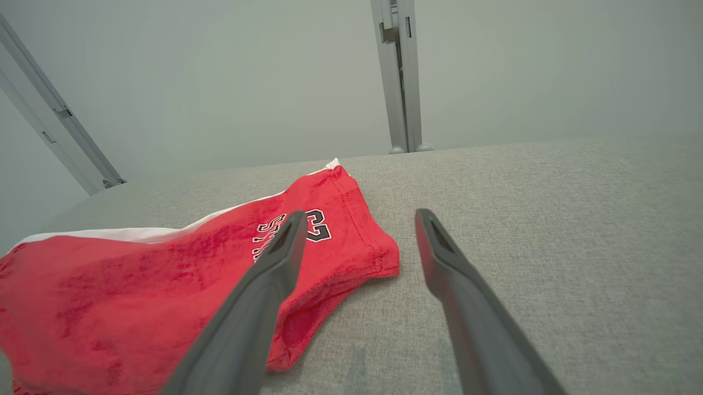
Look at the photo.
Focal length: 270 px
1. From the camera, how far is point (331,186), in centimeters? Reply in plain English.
The z-distance from the camera to point (331,186) is 25.6 centimeters.
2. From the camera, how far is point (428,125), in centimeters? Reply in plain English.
The z-distance from the camera to point (428,125) is 60.8 centimeters.
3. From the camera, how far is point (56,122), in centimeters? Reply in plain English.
The z-distance from the camera to point (56,122) is 78.1 centimeters.
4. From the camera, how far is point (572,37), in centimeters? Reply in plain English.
The z-distance from the camera to point (572,37) is 44.9 centimeters.
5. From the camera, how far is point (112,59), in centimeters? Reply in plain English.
The z-distance from the camera to point (112,59) is 68.1 centimeters.
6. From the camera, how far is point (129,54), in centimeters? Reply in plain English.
The z-distance from the camera to point (129,54) is 66.3 centimeters.
